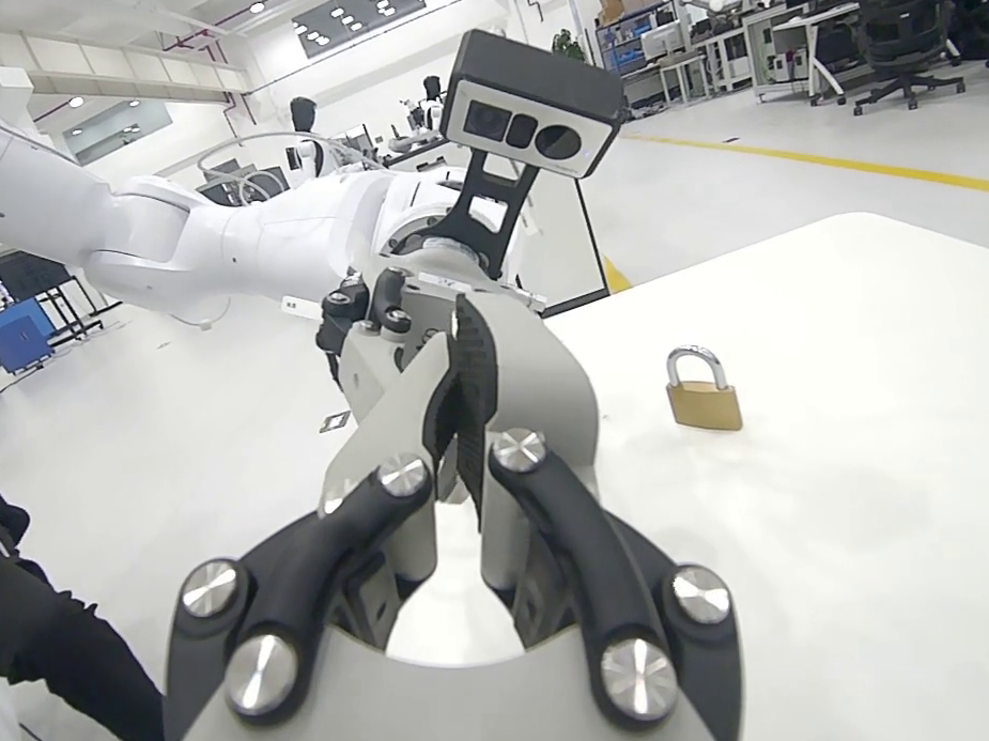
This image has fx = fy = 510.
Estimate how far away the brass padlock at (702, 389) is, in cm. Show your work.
Physical size ≈ 4.0 cm
Edge pixels: (668, 398), (727, 383)
Size in the image = sqrt((727 - 668)^2 + (398 - 383)^2) = 61 px
Depth = focal length * physical size / size in the image = 510 * 4.0 / 61 = 33.4 cm
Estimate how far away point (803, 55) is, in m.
4.618
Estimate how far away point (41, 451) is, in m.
3.873
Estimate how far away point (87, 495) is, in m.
2.886
